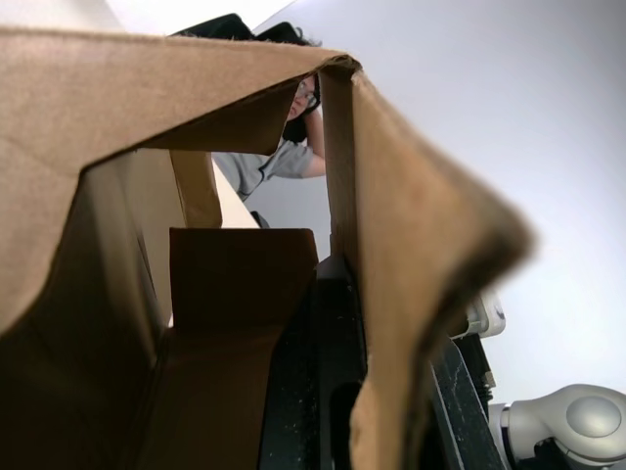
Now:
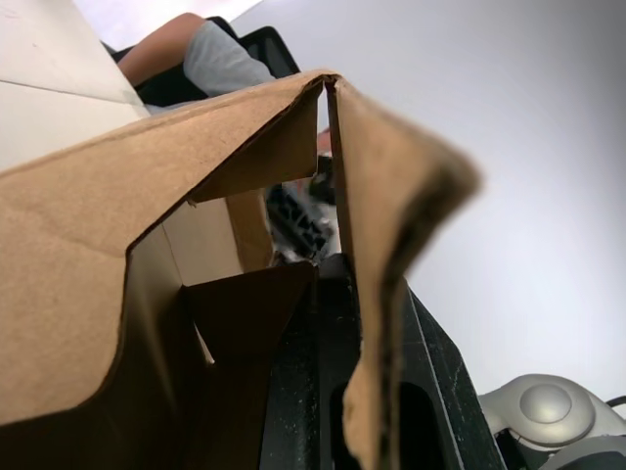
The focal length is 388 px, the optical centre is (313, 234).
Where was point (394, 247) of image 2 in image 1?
on the gripper
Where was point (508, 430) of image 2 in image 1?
[553, 439]
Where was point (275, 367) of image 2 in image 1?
on the gripper
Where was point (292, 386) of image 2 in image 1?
on the gripper
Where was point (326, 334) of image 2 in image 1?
on the gripper
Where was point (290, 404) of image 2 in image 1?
on the gripper
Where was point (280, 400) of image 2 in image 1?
on the gripper
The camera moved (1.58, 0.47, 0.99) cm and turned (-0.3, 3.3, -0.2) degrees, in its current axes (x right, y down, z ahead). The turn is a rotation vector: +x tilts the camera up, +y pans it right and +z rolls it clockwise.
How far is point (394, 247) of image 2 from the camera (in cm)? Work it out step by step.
Match in image 1: it moves with the camera, so can't triangulate
Estimated depth ≈ 6.3 cm
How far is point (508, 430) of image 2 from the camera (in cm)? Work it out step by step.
Match in image 1: (553, 439)
Lens distortion: small
With the camera's turn undone = (553, 439) rotated by (0.3, -3.3, 0.2) degrees = (522, 431)
Shift in x = 522 - 508 = 14 px
Pixels from centre = 522 - 313 = 209 px
Depth = (focal length × move right - pixels from centre × move ahead) / shift = (388 × 1.58 - 209 × 0.99) / 14 = (613.04 - 206.91) / 14 = 406.13 / 14 = 29.0 cm
